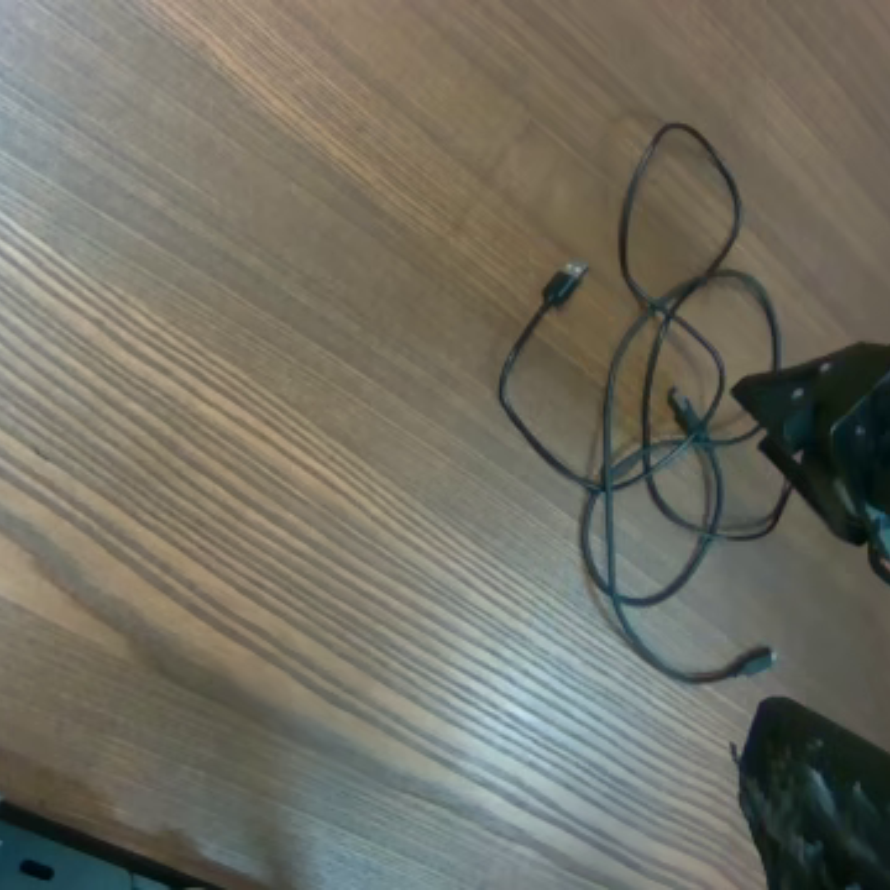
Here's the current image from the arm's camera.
Question: Sideways adjustment for the small plug @ (559, 288)?
Answer: right by 111 millimetres

Question: how far is the small plug @ (559, 288) in front of gripper along the direction its pointing
Answer: 400 millimetres

